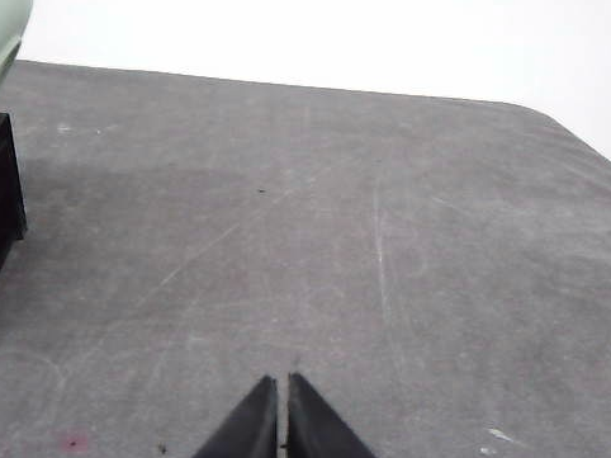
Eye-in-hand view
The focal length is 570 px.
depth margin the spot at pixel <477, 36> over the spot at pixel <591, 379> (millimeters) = 385
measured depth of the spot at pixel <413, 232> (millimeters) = 431
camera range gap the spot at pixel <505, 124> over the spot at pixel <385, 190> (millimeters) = 202
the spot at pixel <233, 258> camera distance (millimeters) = 369
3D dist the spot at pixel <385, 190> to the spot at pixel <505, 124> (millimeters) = 275
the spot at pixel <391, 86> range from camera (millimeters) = 721
